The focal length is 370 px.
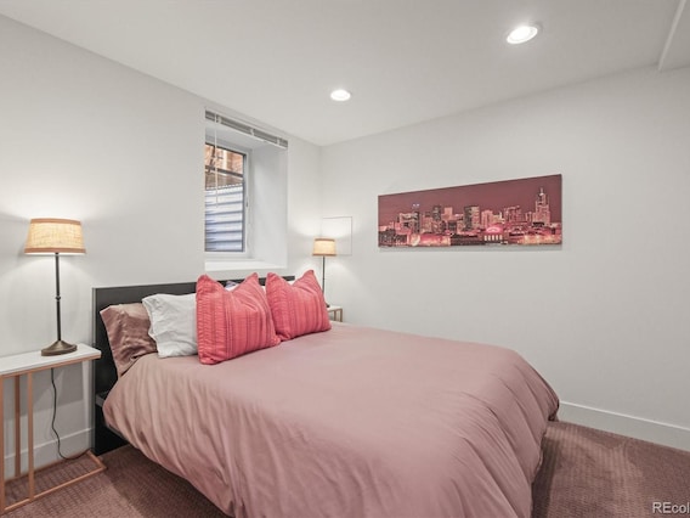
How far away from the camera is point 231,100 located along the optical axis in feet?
10.1

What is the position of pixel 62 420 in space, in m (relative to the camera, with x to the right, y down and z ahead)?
(-1.73, 0.99, 2.28)

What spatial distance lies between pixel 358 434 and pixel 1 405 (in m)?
1.85

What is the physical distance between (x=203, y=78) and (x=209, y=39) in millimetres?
512

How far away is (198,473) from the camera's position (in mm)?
1583

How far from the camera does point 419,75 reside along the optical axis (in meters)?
2.67

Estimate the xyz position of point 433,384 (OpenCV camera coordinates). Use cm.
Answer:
(40, 57, 171)

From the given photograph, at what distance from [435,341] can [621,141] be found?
1902 mm

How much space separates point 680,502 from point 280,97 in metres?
3.56

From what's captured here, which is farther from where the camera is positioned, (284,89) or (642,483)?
(284,89)

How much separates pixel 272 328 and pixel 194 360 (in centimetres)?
50

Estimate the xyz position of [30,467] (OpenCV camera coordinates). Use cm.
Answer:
(-157, 104, 186)

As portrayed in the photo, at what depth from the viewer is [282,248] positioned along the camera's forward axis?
152 inches

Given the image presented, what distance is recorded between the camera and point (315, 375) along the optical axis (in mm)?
1841

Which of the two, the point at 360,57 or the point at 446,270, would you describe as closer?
the point at 360,57

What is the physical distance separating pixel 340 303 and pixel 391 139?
1.80 meters

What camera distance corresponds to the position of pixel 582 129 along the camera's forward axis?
109 inches

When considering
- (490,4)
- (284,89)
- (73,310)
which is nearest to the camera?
(490,4)

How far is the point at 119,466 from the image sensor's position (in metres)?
2.22

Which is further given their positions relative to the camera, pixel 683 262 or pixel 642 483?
pixel 683 262

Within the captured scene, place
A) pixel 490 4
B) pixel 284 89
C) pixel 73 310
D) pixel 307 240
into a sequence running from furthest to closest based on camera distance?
pixel 307 240
pixel 284 89
pixel 73 310
pixel 490 4

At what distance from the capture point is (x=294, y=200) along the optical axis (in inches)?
155

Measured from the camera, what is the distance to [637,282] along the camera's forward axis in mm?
2580
